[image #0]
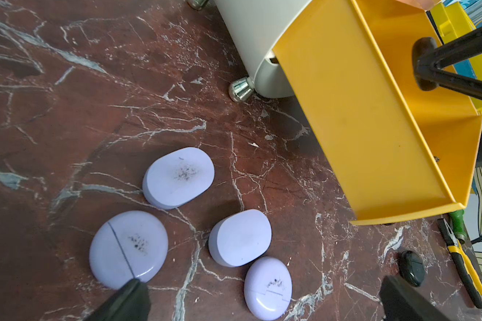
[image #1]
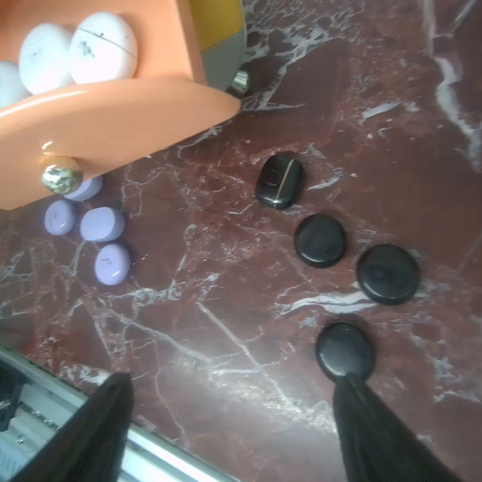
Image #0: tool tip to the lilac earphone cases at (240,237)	0.12 m.
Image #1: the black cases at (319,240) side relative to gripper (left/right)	Right.
